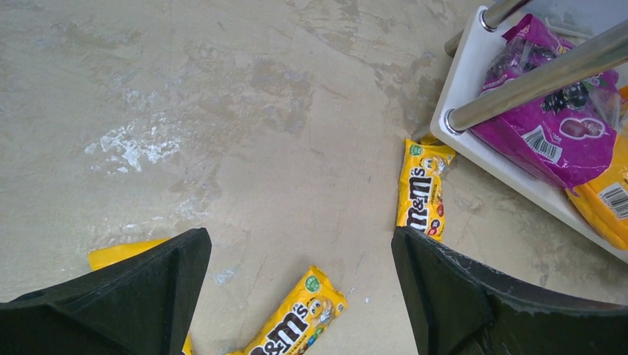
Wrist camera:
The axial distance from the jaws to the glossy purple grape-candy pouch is eighteen centimetres.
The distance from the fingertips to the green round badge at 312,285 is eighteen centimetres.
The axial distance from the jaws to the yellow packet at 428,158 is nineteen centimetres.
